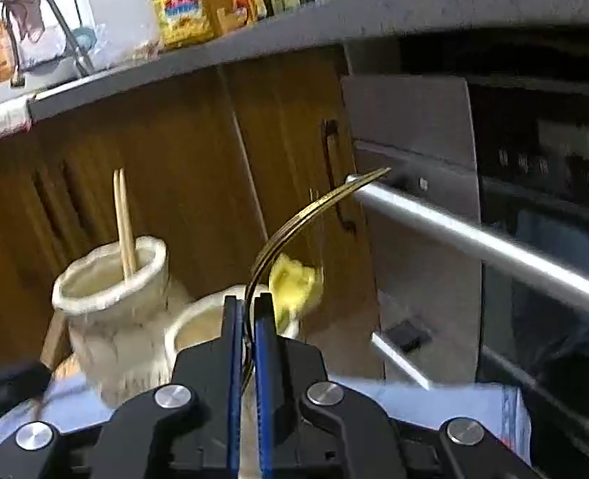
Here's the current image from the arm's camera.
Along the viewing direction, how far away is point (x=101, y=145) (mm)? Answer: 817 millimeters.
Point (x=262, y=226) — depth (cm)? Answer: 102.7 centimeters.
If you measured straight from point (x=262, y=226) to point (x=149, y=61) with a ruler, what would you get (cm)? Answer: 45.1 centimeters.
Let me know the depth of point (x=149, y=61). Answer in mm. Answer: 776 millimeters.
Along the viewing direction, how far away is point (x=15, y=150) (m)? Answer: 0.741 meters.
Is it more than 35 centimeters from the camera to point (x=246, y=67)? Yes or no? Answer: Yes.
